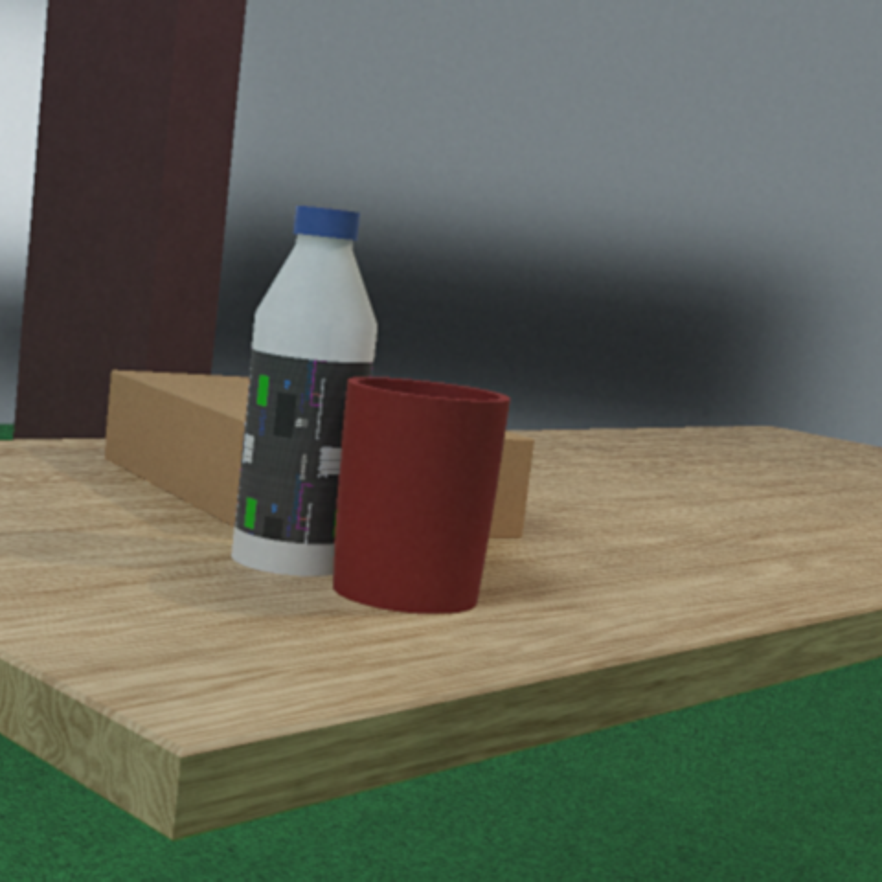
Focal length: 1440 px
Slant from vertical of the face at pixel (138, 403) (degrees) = 0
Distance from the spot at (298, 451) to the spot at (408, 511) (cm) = 7.2
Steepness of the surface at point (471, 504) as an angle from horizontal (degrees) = 88
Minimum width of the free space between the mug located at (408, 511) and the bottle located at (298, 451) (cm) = 0.4
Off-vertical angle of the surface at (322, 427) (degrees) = 0
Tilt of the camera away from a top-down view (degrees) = 82
